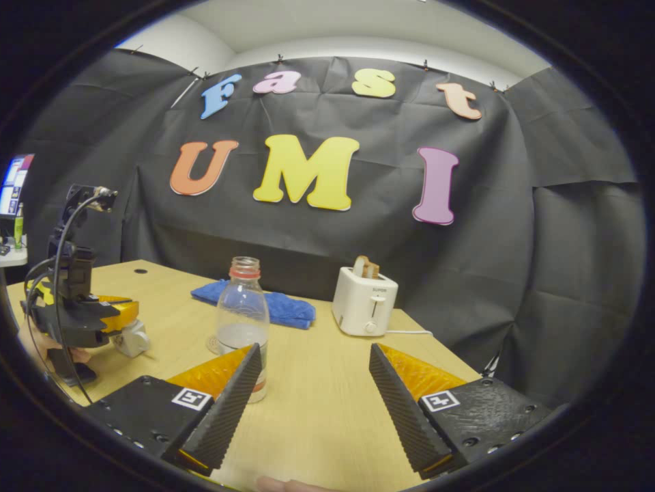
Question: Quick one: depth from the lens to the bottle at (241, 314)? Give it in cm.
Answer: 19.6 cm

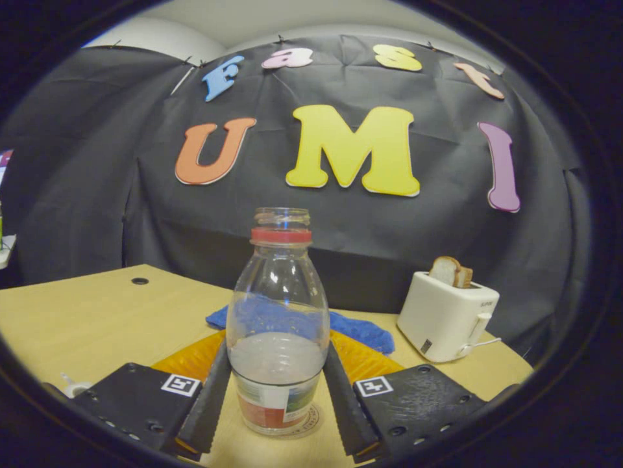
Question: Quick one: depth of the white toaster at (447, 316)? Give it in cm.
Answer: 28.3 cm

